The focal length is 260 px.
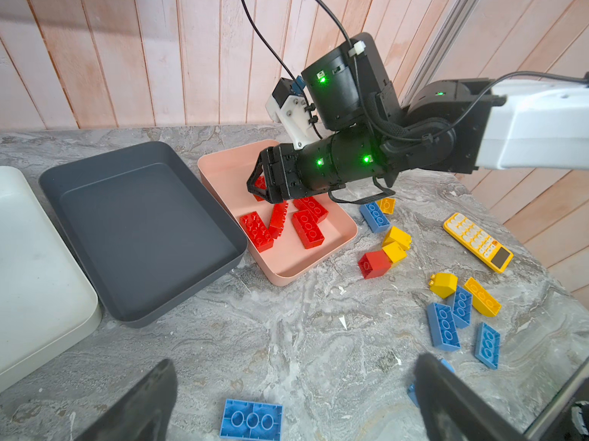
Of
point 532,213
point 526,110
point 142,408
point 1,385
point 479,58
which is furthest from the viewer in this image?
point 479,58

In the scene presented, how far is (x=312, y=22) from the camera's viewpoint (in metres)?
0.580

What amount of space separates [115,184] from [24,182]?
105 millimetres

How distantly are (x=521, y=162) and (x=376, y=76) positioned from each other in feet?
0.455

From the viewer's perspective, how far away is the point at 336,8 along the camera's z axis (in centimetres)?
58.1

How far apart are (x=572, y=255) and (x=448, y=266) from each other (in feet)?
1.164

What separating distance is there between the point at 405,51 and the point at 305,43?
13.04 inches

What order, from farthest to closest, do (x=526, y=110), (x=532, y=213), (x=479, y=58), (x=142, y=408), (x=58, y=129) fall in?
(x=479, y=58), (x=532, y=213), (x=58, y=129), (x=526, y=110), (x=142, y=408)

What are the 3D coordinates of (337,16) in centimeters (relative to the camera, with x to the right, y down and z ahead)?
(10.0, -43.8, 59.4)

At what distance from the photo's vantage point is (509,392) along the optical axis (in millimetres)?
384

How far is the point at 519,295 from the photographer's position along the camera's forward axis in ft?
1.685

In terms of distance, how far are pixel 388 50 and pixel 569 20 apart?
1.204 ft

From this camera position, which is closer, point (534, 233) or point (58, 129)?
point (58, 129)

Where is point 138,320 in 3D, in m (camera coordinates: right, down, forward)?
(-0.175, 0.106, 0.287)

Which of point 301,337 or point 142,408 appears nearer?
point 142,408

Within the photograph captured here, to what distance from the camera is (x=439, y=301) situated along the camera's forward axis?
0.454 m

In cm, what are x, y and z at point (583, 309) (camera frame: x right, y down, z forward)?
(61.8, 17.7, 53.7)

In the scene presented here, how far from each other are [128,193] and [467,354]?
0.604 m

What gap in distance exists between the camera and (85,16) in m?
0.421

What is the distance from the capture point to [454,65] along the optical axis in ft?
2.452

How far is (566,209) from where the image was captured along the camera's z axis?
0.596 m

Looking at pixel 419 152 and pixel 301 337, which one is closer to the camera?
pixel 419 152

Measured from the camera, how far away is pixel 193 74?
545 mm
